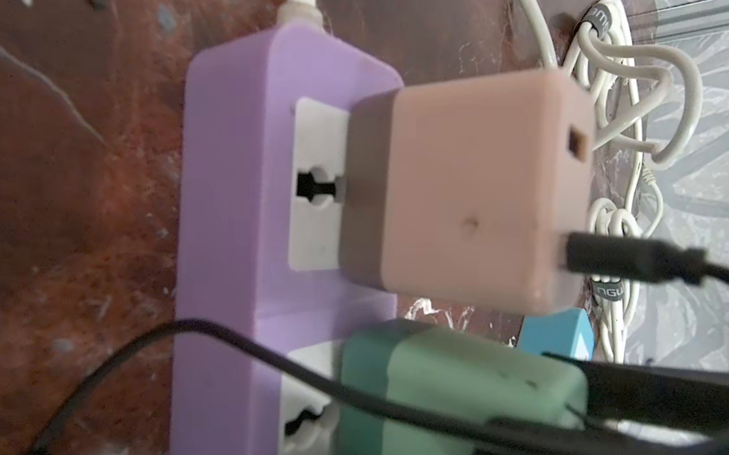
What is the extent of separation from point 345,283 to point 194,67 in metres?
0.06

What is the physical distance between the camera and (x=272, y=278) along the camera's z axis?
86 mm

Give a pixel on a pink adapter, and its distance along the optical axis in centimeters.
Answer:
(465, 190), 8.3 centimeters

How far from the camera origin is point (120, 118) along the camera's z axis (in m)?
0.09

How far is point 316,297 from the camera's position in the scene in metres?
0.10

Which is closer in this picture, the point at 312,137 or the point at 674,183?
the point at 312,137

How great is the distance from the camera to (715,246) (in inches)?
24.81

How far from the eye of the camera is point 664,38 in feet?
2.23

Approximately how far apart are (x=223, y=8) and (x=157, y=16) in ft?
0.06

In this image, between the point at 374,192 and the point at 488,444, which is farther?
the point at 374,192

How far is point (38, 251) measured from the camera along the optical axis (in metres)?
0.08

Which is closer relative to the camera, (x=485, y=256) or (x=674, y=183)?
(x=485, y=256)

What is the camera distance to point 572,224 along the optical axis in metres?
0.08

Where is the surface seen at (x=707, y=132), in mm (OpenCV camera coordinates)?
(471, -123, 651)

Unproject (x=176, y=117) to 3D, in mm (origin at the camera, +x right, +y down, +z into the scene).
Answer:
(-44, -24, 100)

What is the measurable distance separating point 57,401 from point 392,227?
2.95 inches

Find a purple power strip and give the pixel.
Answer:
[229,253]

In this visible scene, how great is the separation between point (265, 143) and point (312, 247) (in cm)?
2.3

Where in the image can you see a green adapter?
(424,441)

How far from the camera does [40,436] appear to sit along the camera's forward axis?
80 millimetres
